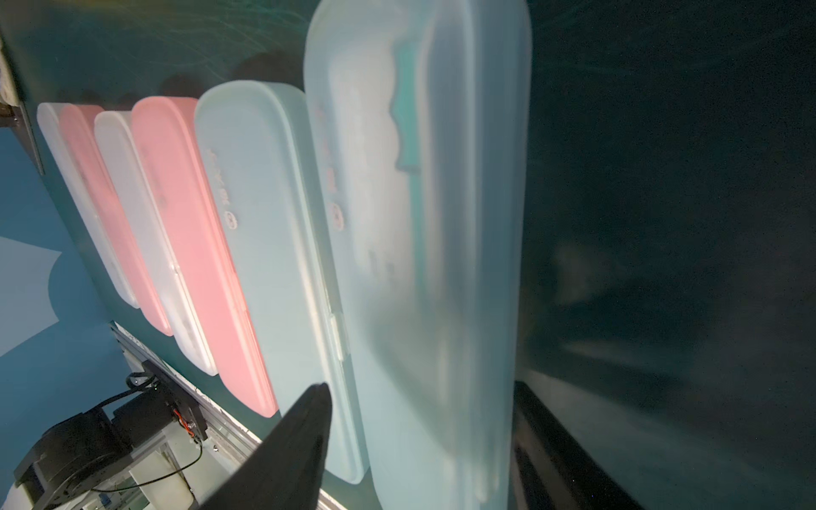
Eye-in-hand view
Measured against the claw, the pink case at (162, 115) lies left.
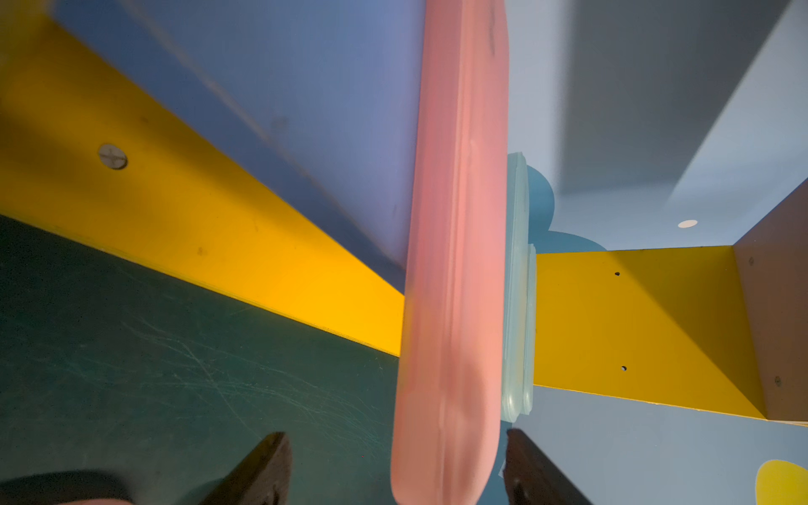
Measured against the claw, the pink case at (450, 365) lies right.
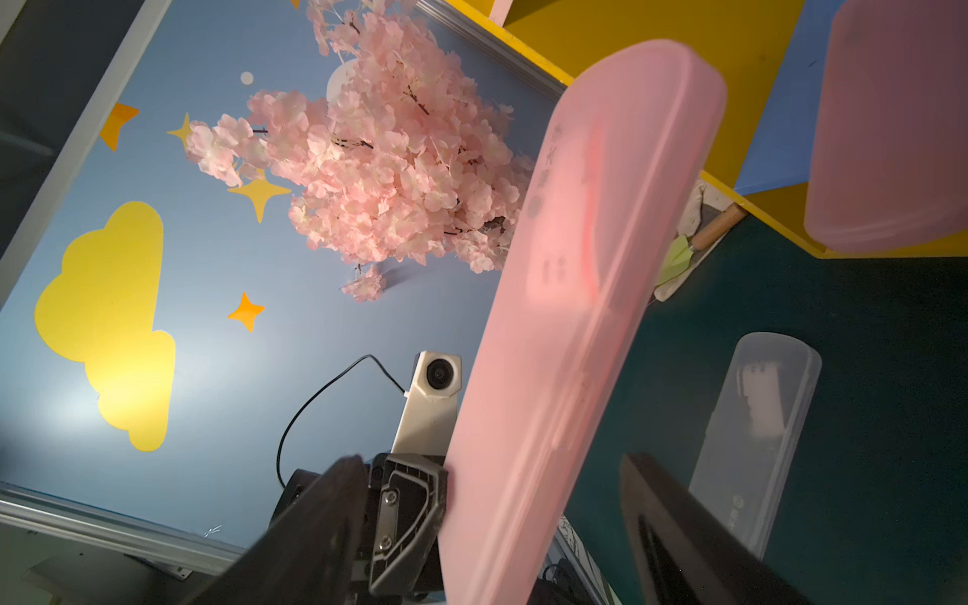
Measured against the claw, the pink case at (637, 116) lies right.
